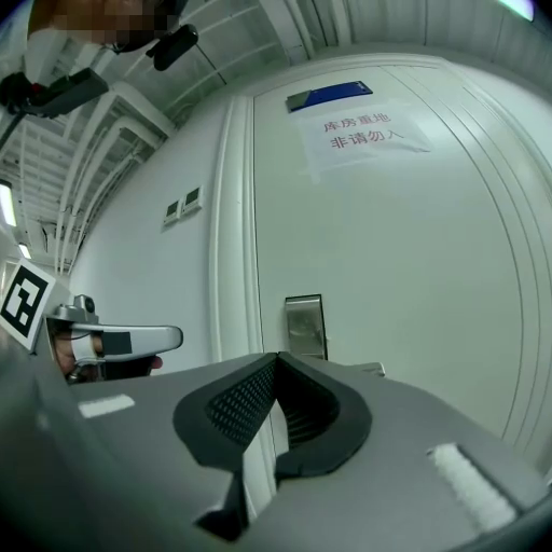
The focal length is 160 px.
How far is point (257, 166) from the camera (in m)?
0.40
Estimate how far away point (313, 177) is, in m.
0.33
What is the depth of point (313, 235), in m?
0.31
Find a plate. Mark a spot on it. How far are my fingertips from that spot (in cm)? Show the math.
Where the fingertips would meet: at (268, 351), depth ≈ 10.7 cm
Plate: at (305, 325), depth ≈ 28.2 cm
Ahead = object depth − fingertip depth = 28.2 − 10.7 = 17.5 cm
Right of the fingertips ≈ 5.6 cm
Down from the fingertips ≈ 3.7 cm
Straight-line distance = √(ahead² + right² + down²) = √(17.5² + 5.6² + 3.7²) = 18.7 cm
